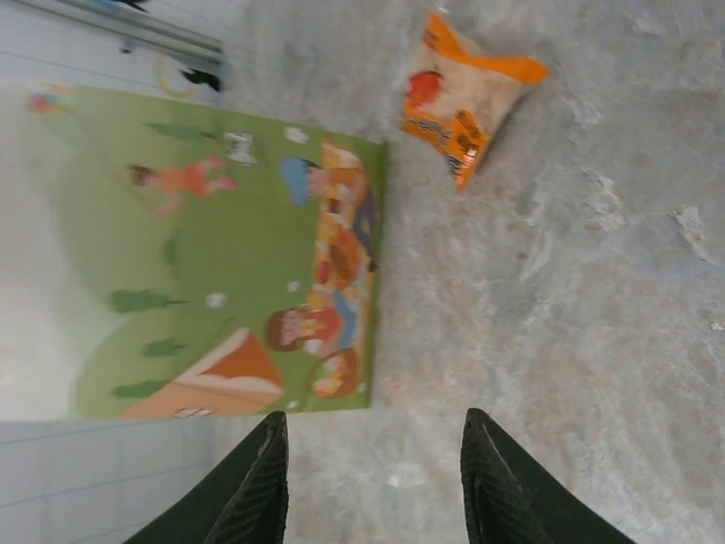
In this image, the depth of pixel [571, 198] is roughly 21.7 centimeters.
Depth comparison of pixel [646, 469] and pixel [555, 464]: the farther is pixel [555, 464].
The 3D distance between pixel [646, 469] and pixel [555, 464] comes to 4.3 centimeters.
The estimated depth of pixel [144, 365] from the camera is 22.9 centimeters.
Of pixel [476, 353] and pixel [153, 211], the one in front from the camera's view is pixel [153, 211].
